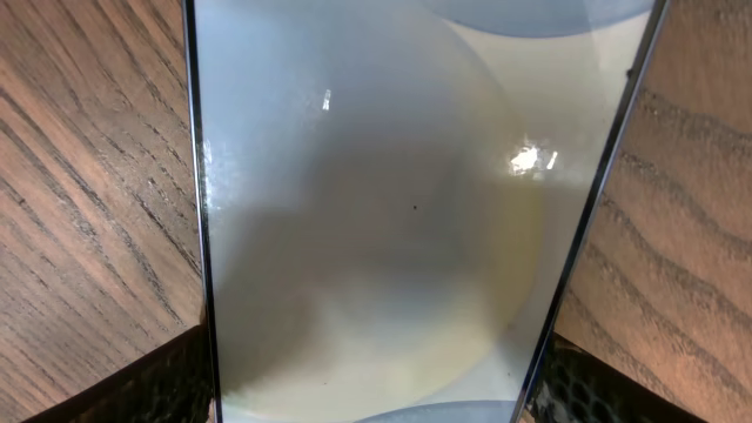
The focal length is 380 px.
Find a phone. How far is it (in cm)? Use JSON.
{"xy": [408, 121], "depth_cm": 7.2}
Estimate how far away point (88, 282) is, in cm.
9.3
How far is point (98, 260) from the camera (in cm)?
9.1
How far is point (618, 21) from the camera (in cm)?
6.6
